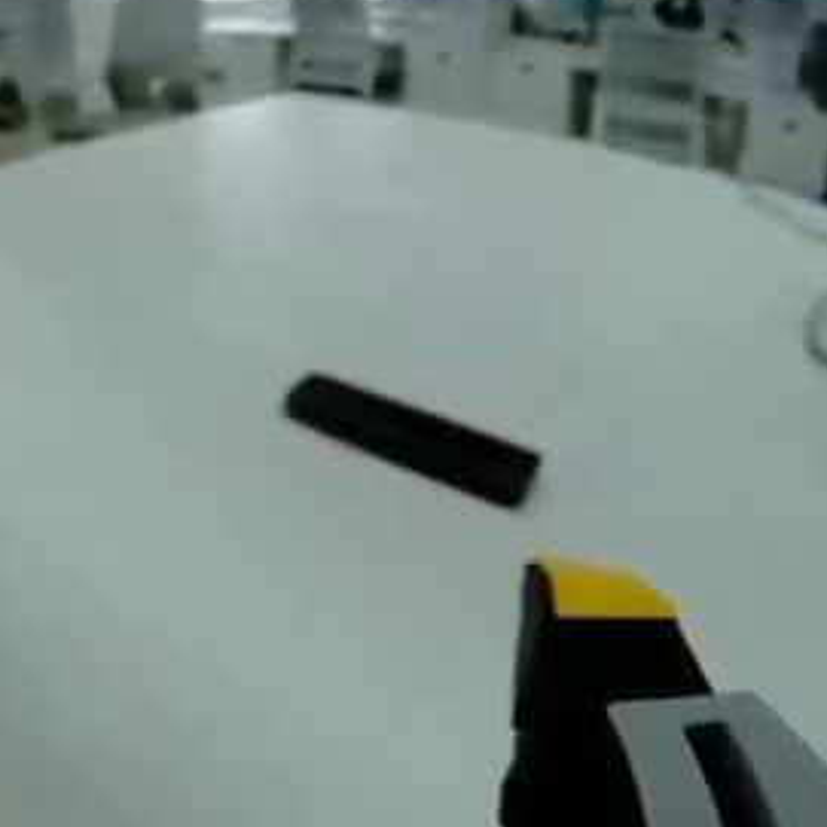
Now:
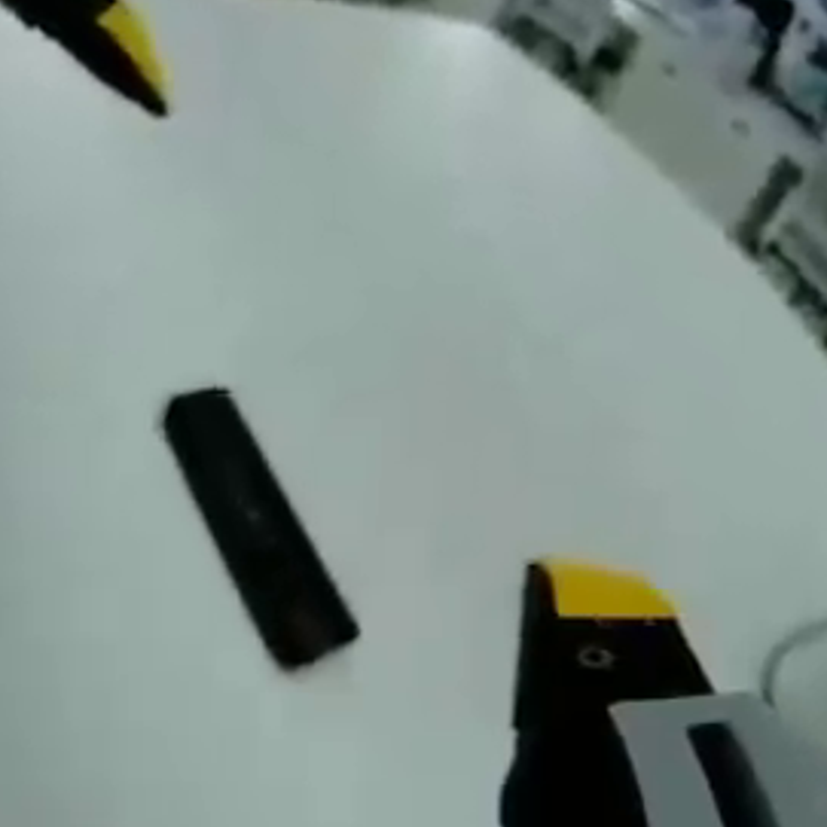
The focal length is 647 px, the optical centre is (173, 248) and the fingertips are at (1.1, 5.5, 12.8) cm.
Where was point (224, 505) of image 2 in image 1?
[367, 433]
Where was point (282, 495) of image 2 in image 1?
[409, 409]
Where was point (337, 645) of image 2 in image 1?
[532, 473]
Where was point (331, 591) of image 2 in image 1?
[496, 443]
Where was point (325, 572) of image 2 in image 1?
[481, 434]
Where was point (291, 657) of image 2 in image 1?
[505, 497]
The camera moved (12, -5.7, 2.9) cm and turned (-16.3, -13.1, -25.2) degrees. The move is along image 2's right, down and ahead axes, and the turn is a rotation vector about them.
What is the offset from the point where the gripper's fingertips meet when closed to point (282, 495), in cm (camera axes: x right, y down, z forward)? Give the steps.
Match in image 1: (409, 409)
Lens distortion: significant, but it mostly cancels in the depth
Without the rotation = (409, 409) rotated by (16.3, 13.1, 25.2) degrees = (513, 355)
Parallax in x = 513 − 282 = 231 px
Pixels from centre = 513 − 173 = 340 px
Depth = (focal length × move right − pixels from centre × move ahead) / parallax = (647 × 12 − 340 × 2.9) / 231 = (7764 − 986) / 231 = 6778 / 231 = 29.3 cm
Right of the camera ≈ 5.2 cm
Down from the camera ≈ 11.9 cm
Offset = (right, down, depth) − fingertips = (5.2, 11.9, 29.3) − (1.1, 5.5, 12.8) = (4.1, 6.4, 16.5) cm
Is that point where the fingertips would close? no
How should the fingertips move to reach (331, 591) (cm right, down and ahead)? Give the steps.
Match in image 1: (496, 443)
Lens distortion: significant, but it mostly cancels in the depth
Without the rotation = (496, 443) rotated by (16.3, 13.1, 25.2) degrees = (581, 427)
Parallax in x = 581 − 331 = 250 px
Pixels from centre = 581 − 173 = 408 px
Depth = (focal length × move right − pixels from centre × move ahead) / parallax = (647 × 12 − 408 × 2.9) / 250 = (7764 − 1183.2) / 250 = 6580.8 / 250 = 26.3 cm
Right of the camera ≈ 7.3 cm
Down from the camera ≈ 15.9 cm
Offset = (right, down, depth) − fingertips = (7.3, 15.9, 26.3) − (1.1, 5.5, 12.8) = (6.2, 10.4, 13.5) cm
Is that point where the fingertips would close? no
